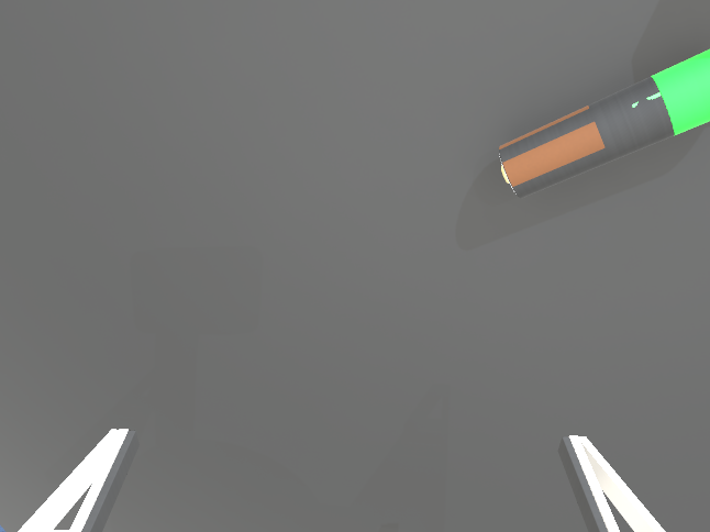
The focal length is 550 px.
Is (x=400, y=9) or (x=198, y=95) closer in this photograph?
(x=400, y=9)

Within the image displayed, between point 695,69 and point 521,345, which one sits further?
point 521,345

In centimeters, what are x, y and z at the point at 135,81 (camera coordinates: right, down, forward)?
(-6.5, -5.4, 16.5)

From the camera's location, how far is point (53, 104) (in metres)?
0.177

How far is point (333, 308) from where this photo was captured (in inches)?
7.21

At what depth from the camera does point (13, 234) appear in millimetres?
208

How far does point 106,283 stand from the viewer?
0.678 ft

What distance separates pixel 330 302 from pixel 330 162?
0.157ft

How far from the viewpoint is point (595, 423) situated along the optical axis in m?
0.176

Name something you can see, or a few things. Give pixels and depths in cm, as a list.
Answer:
- battery (624,122): 12.1 cm

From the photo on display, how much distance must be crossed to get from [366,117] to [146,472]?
0.197 m

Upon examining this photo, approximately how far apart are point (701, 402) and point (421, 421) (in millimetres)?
87

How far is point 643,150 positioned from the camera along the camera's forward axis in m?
0.135

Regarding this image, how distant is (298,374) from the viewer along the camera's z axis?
201 mm

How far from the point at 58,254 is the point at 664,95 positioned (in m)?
0.199

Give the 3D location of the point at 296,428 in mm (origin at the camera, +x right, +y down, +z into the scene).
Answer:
(-23, 63, 214)

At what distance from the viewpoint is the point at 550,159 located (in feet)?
0.422
